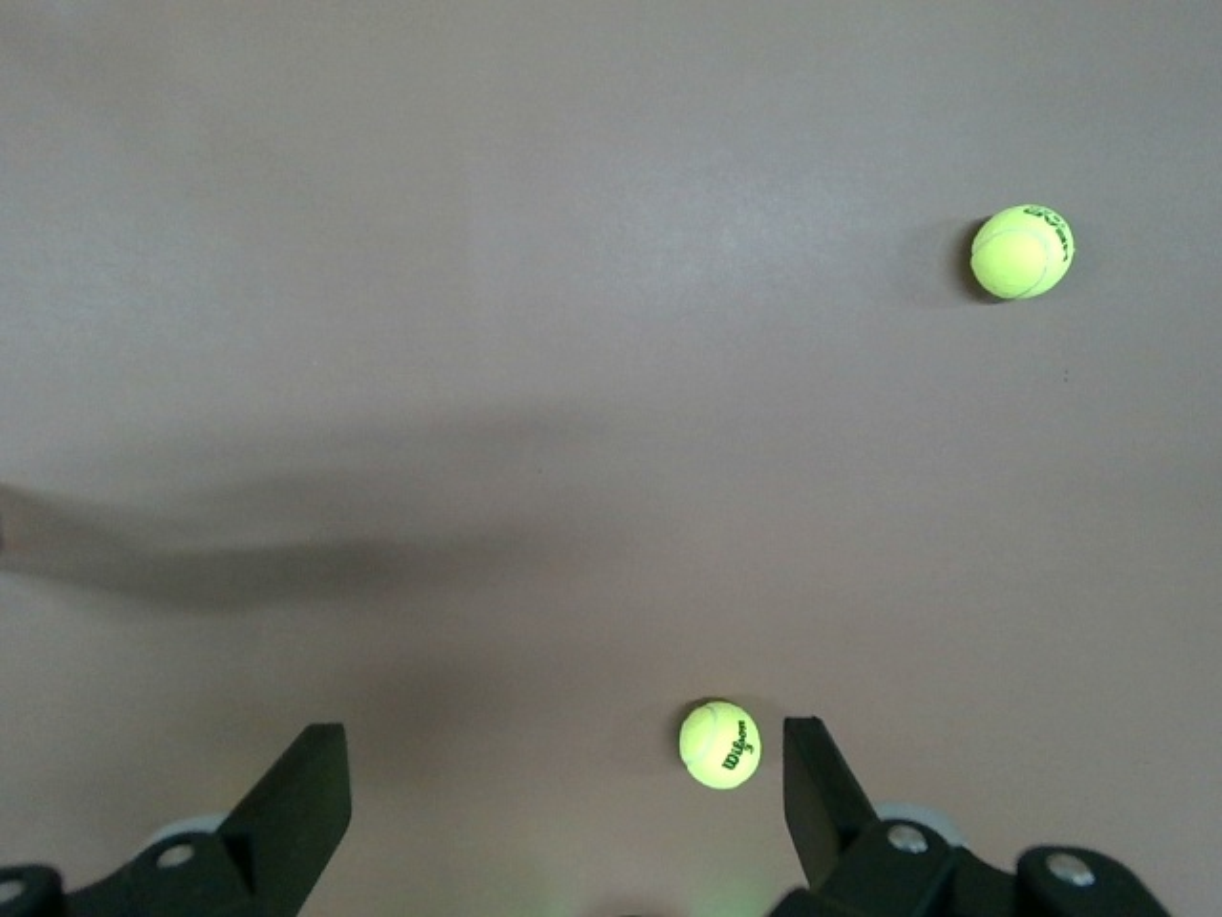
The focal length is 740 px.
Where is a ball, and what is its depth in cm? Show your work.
Location: (1024, 243)
Edge pixels: (1007, 208), (1036, 295)
Apparent size = sqrt((1036 - 1007)^2 + (295 - 208)^2) = 92 px
Physical size ≈ 6.6 cm
Depth = focal length * physical size / apparent size = 740 * 6.6 / 92 = 53.1 cm
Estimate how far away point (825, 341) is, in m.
0.583
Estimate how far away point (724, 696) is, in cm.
64.8
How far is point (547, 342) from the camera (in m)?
0.582
